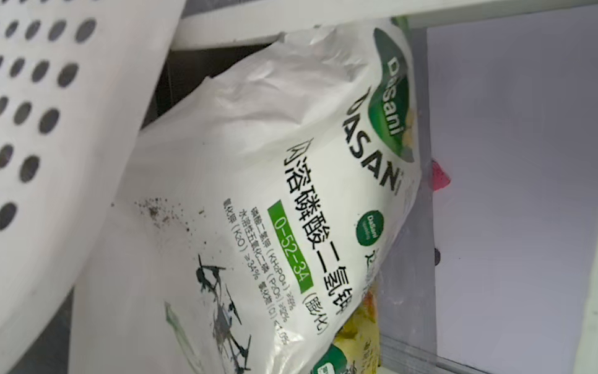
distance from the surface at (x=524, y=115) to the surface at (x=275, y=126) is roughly 39 centimeters
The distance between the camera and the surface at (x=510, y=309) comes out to 60 centimeters.
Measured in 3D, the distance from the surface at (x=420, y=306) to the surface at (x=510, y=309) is 10 centimeters.
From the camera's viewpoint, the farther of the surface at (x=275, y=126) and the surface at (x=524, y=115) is the surface at (x=524, y=115).
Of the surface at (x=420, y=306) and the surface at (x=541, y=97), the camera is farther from the surface at (x=420, y=306).
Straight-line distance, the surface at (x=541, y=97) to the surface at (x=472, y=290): 25 centimeters.
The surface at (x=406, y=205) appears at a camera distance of 20 centimeters.
